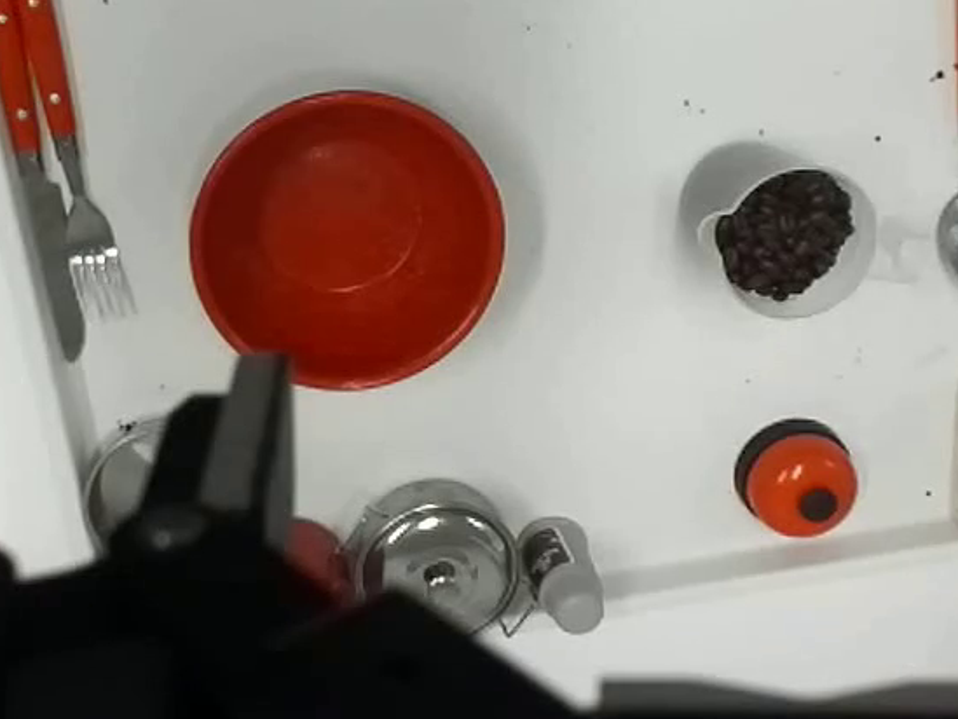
What's the grasp width for the orange bell at <794, 470>? Tell me briefly.
Answer: Around 6.9 cm across.
